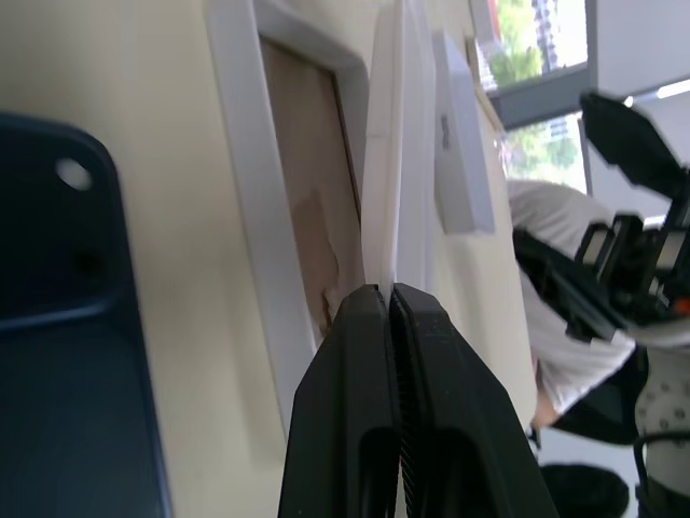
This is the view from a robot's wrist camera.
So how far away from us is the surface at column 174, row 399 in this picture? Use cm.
around 10.8 centimeters
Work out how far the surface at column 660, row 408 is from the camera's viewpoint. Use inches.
around 11.8 inches
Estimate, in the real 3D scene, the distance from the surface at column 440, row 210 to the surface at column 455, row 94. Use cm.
around 10.0 centimeters
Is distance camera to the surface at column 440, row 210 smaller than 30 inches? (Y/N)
Y
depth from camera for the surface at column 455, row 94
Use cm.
around 35.3 centimeters
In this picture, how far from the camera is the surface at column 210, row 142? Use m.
around 0.131 meters
